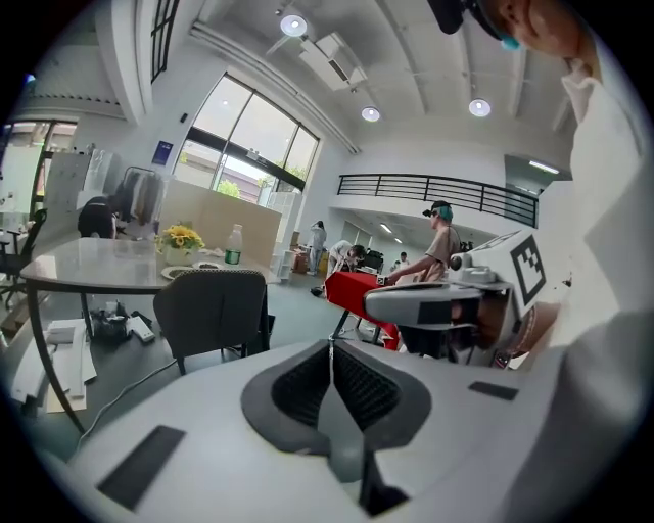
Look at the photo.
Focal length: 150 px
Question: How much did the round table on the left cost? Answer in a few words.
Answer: I can't tell from the photo.

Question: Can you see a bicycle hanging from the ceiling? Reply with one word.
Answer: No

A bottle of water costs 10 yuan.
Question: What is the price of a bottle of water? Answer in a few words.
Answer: 10 yuan

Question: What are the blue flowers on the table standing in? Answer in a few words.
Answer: The flowers are yellow, in a light-coloured pot.

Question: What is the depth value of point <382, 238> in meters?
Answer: 6.62

